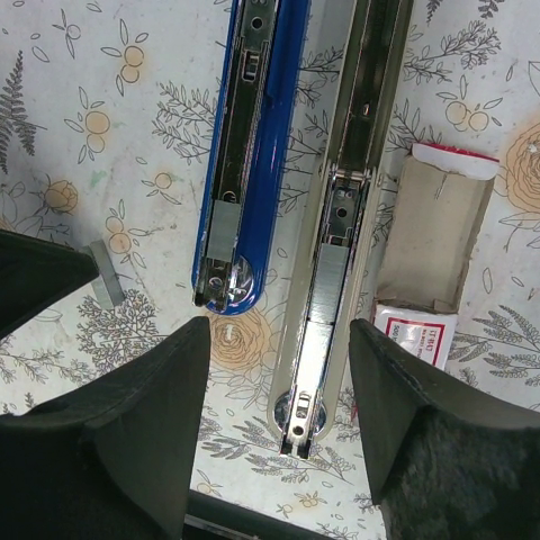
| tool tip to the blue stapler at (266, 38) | 0.11 meters |
